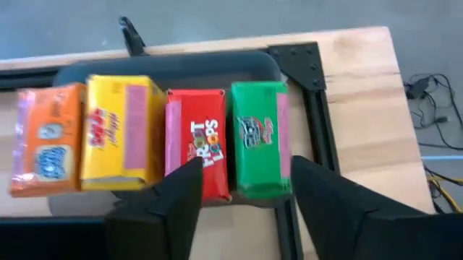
1. Width of the green carton please. (Unit: cm) Just the number.
3.5
2. length the green carton please
(Unit: cm) Just the number.
7.6
3. depth of the green carton
(Unit: cm) Just the number.
15.6
